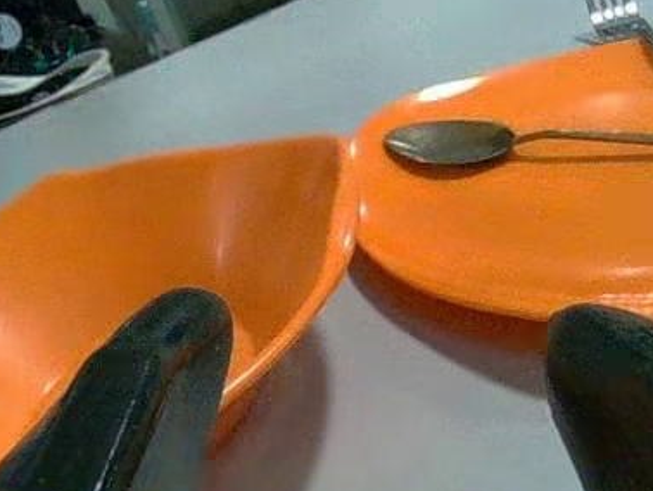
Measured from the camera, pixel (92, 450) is 6.4 centimetres away.
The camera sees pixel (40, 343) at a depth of 28.8 centimetres.
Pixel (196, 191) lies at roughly 28.9 centimetres from the camera.
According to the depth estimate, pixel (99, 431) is 6.6 centimetres from the camera.
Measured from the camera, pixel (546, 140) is 31.7 centimetres away.
